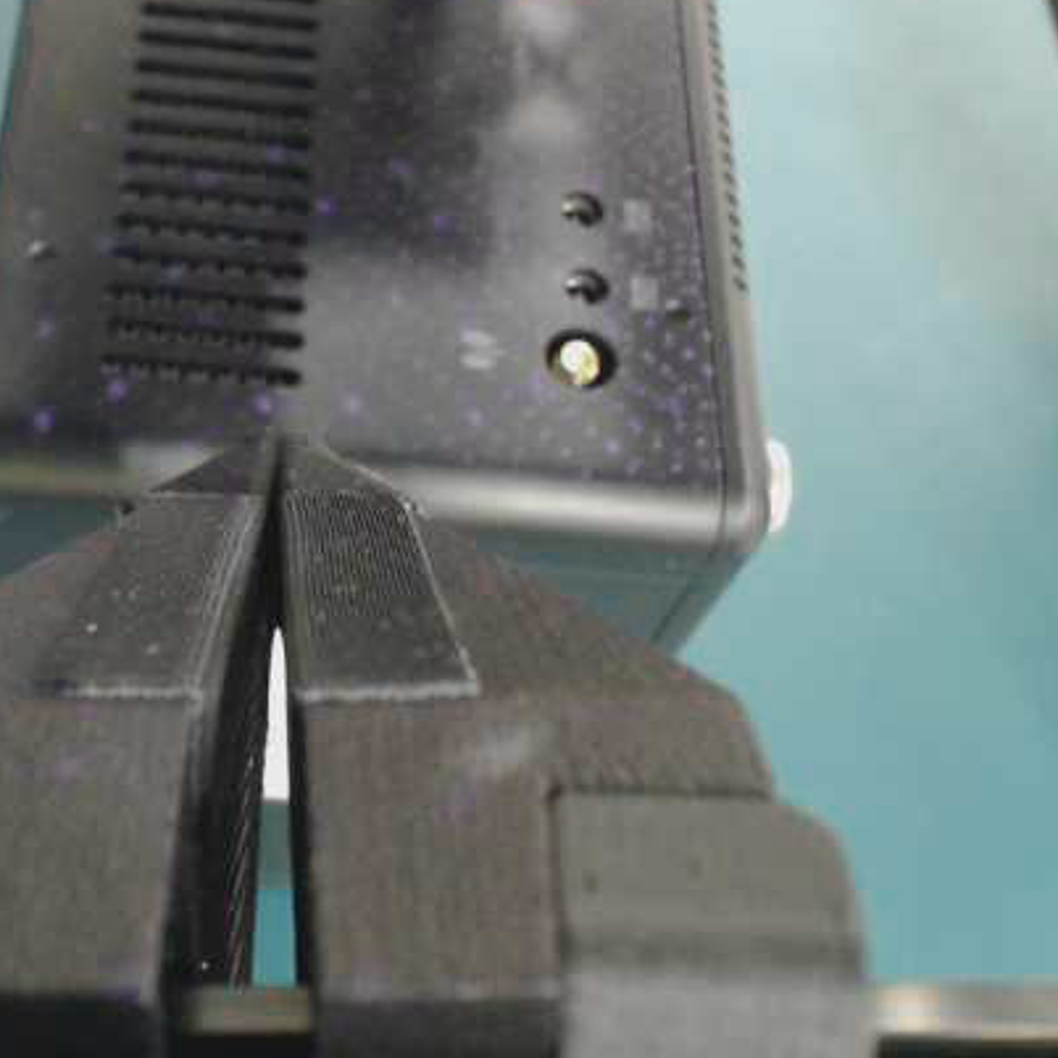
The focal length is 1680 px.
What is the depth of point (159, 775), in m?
0.084
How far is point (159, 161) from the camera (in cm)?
25.7
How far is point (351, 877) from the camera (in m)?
0.078
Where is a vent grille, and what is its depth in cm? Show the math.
Location: (219, 175)
Opposite edges: (134, 80), (312, 93)
Span in pixels = √((312 − 134)² + (93 − 80)²) = 178 px
Physical span ≈ 2.8 cm
Depth = focal length × physical span ÷ span in pixels = 1680 × 2.8 ÷ 178 = 26.4 cm
